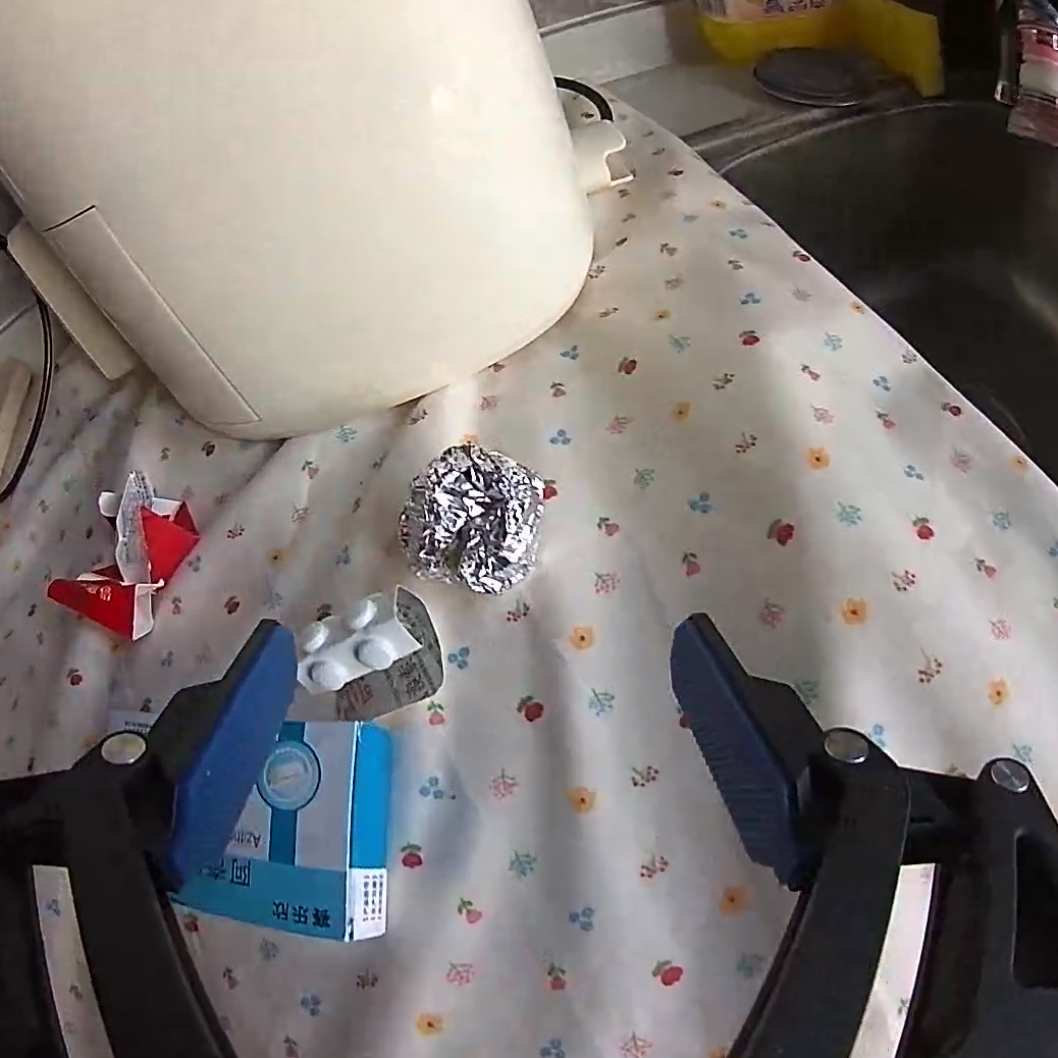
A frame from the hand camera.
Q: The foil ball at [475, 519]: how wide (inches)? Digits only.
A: 1.6
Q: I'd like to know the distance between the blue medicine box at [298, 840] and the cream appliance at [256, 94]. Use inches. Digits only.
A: 7.9
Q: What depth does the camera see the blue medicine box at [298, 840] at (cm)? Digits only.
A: 14.0
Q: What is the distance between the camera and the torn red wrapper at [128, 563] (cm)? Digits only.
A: 21.6
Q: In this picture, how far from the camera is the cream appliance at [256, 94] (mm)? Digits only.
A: 141
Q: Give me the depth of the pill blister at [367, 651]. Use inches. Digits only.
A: 6.6
